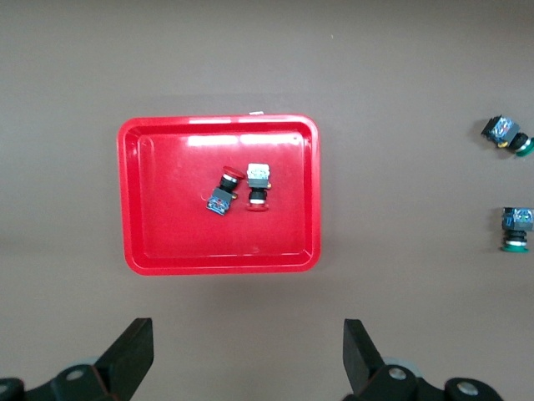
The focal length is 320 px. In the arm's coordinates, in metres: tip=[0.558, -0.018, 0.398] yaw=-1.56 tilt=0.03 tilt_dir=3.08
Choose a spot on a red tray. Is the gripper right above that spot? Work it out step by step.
Red tray: at (173, 158)
Where the gripper would land: (264, 212)
Gap right in the image ≈ -0.155 m
Gap up in the image ≈ 0.097 m
Image right, in the arm's axes = (cos(yaw), sin(yaw)) = (cos(-1.56), sin(-1.56)) = (0.011, -1.000)
Image up, in the arm's axes = (-sin(yaw), cos(yaw)) = (1.000, 0.011)
Move = gap right · image right + gap up · image up = -0.155 · (0.011, -1.000) + 0.097 · (1.000, 0.011) = (0.095, 0.156) m
Target = tip + move = (0.558, -0.018) + (0.095, 0.156) = (0.653, 0.138) m
Distance to move = √(0.095² + 0.156²) = 0.183 m
Lined up (within 0.02 m)? 0.183 ≥ 0.02, so no
